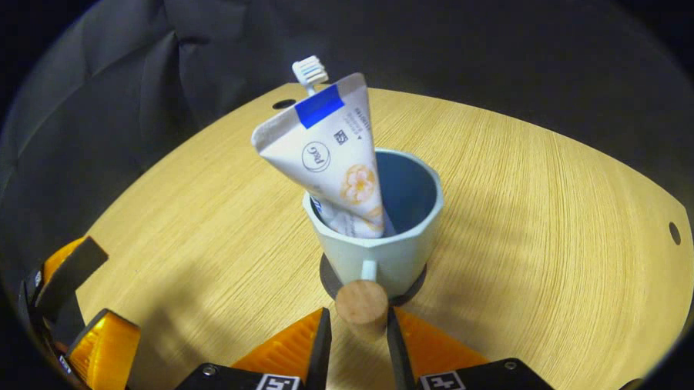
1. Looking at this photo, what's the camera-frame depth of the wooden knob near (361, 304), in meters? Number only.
0.099
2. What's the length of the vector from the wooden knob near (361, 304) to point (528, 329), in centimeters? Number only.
17.5
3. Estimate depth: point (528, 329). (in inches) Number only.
5.5
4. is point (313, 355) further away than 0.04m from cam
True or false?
true
